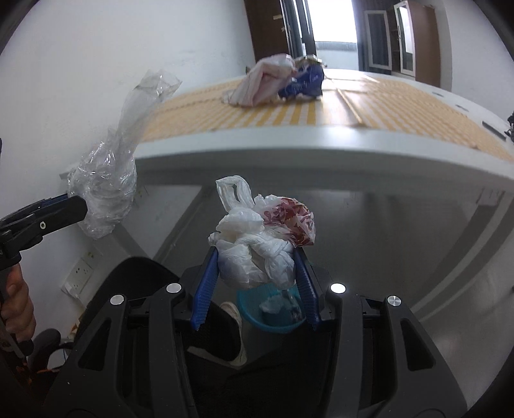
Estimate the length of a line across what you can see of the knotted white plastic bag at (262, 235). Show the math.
True span ≈ 5.9 cm
Endpoints: (216, 229), (313, 242)
Span in the image = √((313 − 216)² + (242 − 229)²) = 98 px
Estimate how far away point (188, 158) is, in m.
0.21
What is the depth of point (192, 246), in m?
1.04
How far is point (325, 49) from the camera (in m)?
2.50
